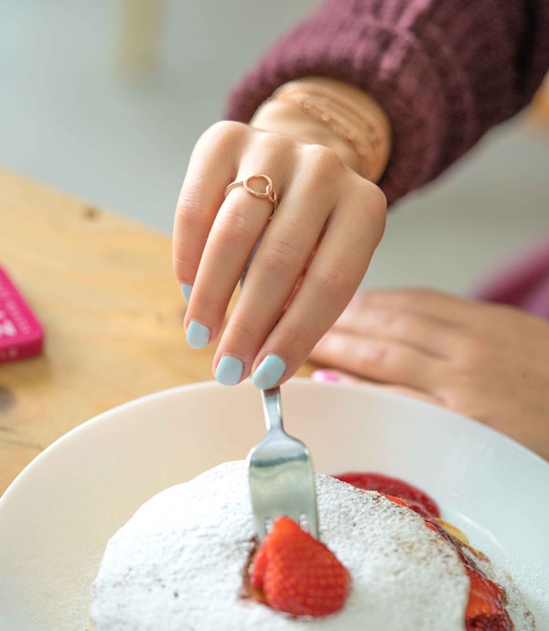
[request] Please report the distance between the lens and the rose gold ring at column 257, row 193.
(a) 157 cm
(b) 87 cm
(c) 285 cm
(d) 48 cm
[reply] (d) 48 cm
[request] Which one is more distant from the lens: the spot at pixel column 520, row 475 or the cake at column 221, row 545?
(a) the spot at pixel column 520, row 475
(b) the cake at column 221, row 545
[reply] (a) the spot at pixel column 520, row 475
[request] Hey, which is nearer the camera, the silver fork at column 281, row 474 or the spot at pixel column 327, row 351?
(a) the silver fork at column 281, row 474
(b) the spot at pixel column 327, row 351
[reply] (a) the silver fork at column 281, row 474
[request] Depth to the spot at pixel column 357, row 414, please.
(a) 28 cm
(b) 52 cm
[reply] (b) 52 cm
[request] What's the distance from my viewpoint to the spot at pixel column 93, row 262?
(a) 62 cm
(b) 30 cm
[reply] (a) 62 cm
